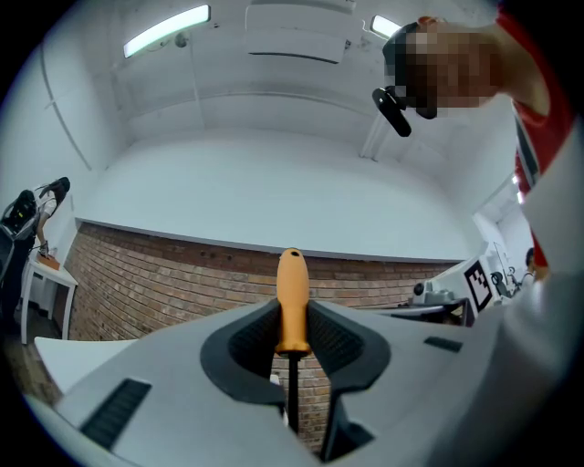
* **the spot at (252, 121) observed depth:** 153.8 centimeters
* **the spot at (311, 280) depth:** 84.7 centimeters
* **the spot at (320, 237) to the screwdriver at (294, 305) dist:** 77.8 centimeters
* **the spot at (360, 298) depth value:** 81.9 centimeters
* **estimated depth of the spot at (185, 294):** 68.6 centimeters
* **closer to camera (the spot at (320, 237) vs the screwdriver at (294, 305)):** the screwdriver at (294, 305)
